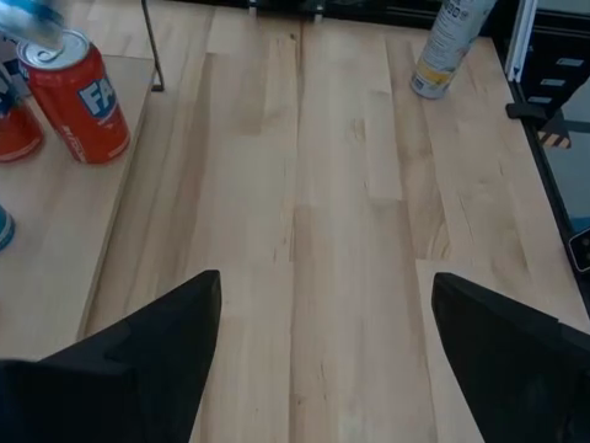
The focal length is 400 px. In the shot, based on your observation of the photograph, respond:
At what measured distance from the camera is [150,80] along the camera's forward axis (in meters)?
0.491

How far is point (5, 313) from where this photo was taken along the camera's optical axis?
1.094 feet

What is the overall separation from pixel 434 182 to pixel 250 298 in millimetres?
282

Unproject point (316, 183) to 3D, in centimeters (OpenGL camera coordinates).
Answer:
(2.7, 4.6, -49.4)

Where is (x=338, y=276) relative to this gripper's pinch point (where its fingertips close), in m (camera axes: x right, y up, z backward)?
(0.036, -0.040, -0.325)

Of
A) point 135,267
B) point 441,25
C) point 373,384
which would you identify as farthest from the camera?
point 441,25

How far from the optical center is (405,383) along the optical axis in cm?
38.4

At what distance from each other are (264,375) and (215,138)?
0.297m

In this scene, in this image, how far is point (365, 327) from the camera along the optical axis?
1.340 ft

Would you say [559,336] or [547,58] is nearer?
[559,336]

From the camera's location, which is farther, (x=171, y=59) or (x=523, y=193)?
(x=171, y=59)

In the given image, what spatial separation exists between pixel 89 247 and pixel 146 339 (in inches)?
13.71

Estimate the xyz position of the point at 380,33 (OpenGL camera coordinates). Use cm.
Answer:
(14.3, 31.3, -66.3)

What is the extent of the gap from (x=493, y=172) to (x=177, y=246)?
41.9 centimetres

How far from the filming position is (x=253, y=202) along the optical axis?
0.470 m

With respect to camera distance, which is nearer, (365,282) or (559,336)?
(559,336)

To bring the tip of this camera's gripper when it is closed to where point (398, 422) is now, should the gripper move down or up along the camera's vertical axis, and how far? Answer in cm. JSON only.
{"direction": "down", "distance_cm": 16.7}

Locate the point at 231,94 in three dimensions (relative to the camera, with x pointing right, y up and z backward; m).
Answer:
(-0.088, 0.177, -0.557)

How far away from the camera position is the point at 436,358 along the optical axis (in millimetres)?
400

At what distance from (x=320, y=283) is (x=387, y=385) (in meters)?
0.121

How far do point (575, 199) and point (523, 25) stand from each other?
1.216 metres

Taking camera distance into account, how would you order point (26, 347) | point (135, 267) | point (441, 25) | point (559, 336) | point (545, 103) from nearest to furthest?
point (559, 336)
point (26, 347)
point (135, 267)
point (441, 25)
point (545, 103)

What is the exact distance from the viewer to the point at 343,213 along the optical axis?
0.477 metres

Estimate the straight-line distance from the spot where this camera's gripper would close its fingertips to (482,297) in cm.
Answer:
3.7

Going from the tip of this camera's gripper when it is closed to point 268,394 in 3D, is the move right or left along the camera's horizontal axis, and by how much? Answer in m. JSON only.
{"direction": "left", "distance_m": 0.036}

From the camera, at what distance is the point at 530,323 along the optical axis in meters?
0.075

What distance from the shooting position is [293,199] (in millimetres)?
478
